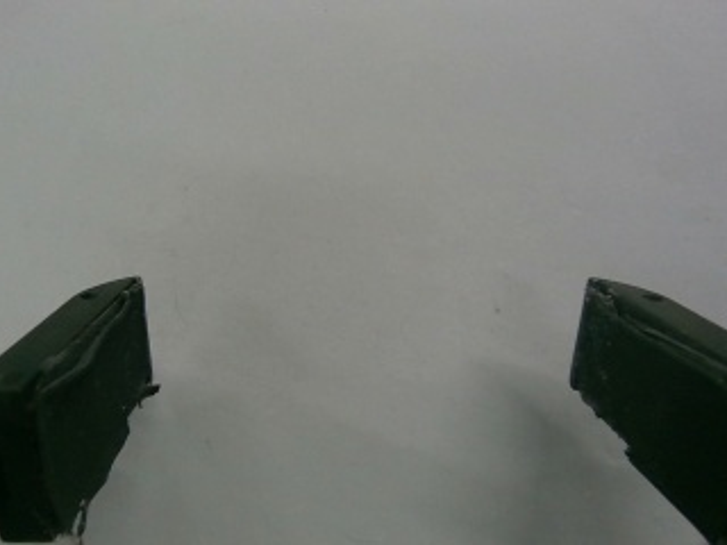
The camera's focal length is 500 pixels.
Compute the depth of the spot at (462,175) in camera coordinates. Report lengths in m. approx. 0.157 meters
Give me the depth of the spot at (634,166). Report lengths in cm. approx. 16.5 centimeters
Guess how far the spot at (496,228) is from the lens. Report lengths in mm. approx. 148 millimeters
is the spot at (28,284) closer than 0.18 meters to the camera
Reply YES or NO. YES
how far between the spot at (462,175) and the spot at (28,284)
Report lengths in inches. approx. 5.0 inches
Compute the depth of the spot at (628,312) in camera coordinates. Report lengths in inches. approx. 3.3 inches
